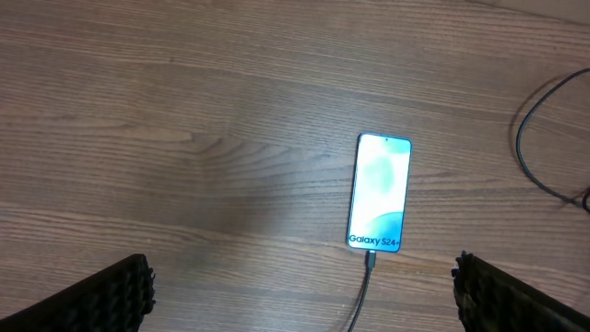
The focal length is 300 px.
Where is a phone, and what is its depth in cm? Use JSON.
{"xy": [383, 152], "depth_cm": 41.2}
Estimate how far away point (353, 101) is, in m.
0.418
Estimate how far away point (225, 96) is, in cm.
39.9
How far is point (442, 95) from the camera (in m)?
0.432
